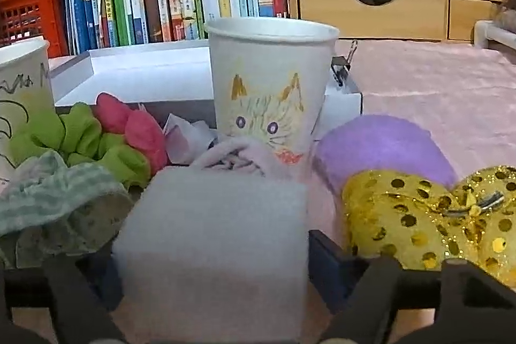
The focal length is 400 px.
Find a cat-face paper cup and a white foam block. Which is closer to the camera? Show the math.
Cat-face paper cup: at (266, 86), depth ≈ 19.5 cm
White foam block: at (213, 226), depth ≈ 11.2 cm
Depths: 11.2 < 19.5
Closer to the camera: white foam block
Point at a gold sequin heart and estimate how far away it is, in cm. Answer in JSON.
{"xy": [464, 221], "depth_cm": 13.6}
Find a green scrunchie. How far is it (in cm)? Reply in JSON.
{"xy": [79, 139], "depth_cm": 22.6}
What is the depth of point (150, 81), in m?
0.44
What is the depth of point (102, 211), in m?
0.15
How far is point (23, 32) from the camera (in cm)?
60.2
